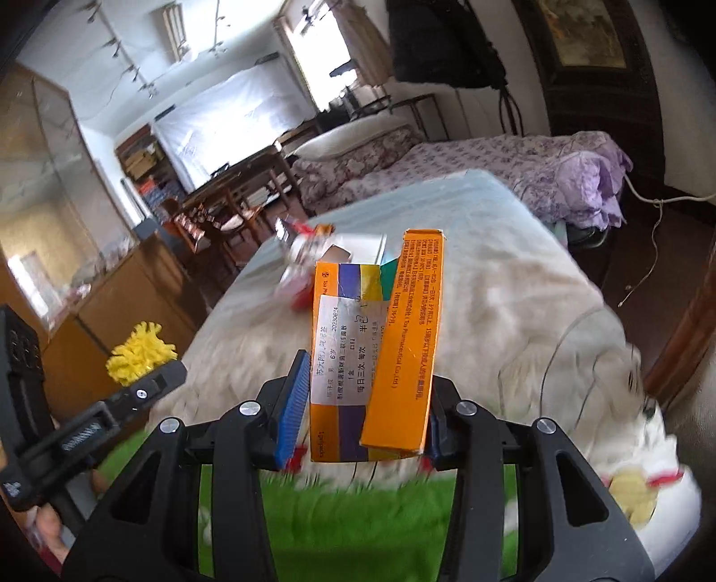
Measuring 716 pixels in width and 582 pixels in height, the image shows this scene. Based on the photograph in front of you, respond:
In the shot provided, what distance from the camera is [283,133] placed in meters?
3.191

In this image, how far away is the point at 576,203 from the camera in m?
0.451

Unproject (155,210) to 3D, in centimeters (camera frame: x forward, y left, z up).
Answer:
(291.7, 277.5, 103.7)

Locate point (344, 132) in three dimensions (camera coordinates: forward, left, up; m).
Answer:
(1.512, 0.088, 0.949)

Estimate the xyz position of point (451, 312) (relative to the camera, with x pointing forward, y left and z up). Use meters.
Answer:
(0.214, -0.075, -0.021)

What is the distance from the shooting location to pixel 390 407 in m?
0.078

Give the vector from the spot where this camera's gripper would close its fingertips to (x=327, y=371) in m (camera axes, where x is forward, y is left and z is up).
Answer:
(-0.032, 0.012, 0.006)

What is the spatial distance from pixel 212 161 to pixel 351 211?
343.0 cm

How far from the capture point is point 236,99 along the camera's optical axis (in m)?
2.768

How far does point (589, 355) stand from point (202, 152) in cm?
390.2

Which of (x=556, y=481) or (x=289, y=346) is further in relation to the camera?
(x=289, y=346)

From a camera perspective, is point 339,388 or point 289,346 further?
point 289,346

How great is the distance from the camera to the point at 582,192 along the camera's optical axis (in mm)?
436

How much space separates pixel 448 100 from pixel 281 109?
8.391ft

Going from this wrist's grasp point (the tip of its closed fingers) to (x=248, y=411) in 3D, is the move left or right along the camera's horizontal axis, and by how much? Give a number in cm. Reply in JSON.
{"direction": "left", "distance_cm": 3.5}

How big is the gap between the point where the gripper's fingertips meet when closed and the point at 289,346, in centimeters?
15.1

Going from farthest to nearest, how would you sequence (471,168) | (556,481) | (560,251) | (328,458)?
(471,168) > (560,251) > (328,458) > (556,481)

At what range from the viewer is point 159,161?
2.743 meters

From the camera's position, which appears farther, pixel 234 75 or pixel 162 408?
pixel 234 75

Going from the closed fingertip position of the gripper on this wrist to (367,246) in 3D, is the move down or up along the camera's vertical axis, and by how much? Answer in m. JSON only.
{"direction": "up", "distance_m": 0.074}

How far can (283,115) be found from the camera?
3103mm

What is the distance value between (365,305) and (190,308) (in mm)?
1580

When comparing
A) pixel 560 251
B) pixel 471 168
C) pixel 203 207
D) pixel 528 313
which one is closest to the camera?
pixel 528 313

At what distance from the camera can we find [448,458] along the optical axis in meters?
0.064

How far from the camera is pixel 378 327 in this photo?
10.8cm

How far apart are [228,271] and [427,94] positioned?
191.8 centimetres

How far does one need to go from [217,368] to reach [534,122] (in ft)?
5.448
